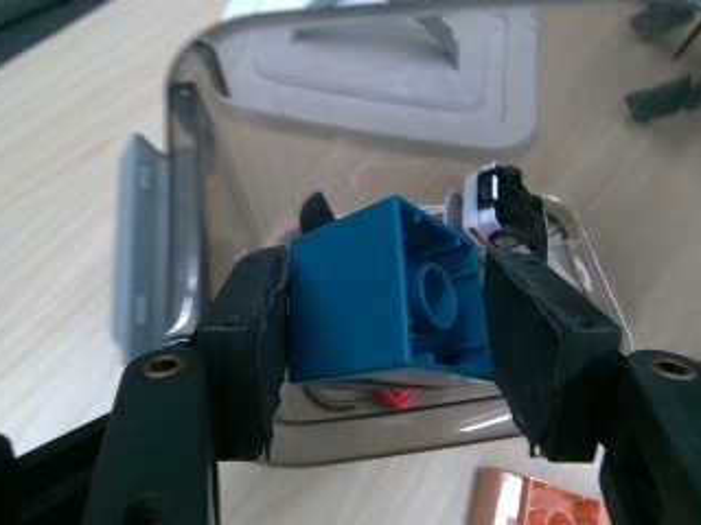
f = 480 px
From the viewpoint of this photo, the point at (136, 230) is 16.2 centimetres away.
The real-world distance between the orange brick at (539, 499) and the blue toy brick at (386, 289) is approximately 18.0 centimetres.
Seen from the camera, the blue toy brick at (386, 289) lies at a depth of 8.8 centimetres.
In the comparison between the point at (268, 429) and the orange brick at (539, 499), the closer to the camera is the point at (268, 429).
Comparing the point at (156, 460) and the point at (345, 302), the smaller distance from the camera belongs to the point at (156, 460).
